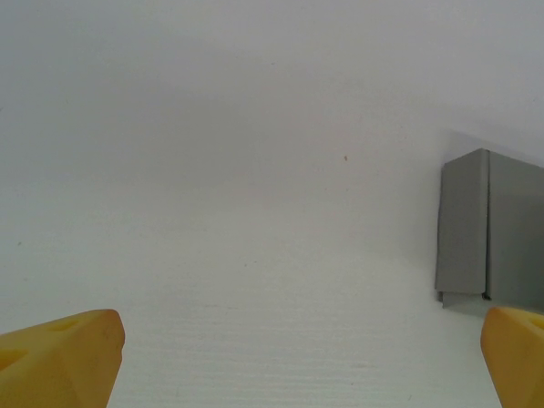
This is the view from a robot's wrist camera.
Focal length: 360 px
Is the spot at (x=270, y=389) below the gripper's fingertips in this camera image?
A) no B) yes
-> B
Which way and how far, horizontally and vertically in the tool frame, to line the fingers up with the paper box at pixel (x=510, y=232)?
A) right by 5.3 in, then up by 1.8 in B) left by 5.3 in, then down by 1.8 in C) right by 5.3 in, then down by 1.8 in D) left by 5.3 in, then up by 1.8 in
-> C
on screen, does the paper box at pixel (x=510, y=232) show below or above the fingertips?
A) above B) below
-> A
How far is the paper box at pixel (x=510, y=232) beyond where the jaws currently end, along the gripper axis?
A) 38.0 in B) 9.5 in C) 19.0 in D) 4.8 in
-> D
